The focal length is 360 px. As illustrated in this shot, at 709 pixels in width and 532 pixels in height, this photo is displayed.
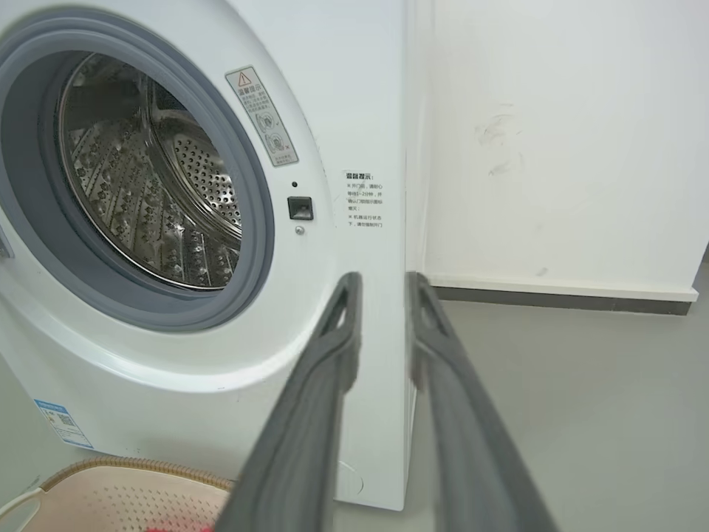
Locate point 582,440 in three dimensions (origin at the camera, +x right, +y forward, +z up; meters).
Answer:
(0.400, 0.607, -0.308)

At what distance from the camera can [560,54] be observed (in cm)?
69.1

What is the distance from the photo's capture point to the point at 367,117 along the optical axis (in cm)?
26.6

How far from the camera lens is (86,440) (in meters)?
0.624

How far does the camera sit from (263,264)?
1.240 feet

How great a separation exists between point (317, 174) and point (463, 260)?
717mm

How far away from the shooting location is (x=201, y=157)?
30.23 inches

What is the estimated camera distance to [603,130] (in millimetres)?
730

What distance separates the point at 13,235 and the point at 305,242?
1.246 feet

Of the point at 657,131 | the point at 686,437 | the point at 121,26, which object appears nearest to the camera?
the point at 121,26

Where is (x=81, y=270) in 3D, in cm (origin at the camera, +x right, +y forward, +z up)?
(-34.4, 47.0, -0.5)

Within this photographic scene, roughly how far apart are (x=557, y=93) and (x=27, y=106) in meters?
0.866

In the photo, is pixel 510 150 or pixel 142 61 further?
pixel 510 150

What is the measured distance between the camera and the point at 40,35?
0.316 m

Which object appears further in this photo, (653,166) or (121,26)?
(653,166)

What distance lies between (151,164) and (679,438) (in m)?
1.122

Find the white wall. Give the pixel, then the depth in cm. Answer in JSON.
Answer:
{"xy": [572, 148], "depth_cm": 76.2}

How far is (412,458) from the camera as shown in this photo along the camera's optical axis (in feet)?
1.953
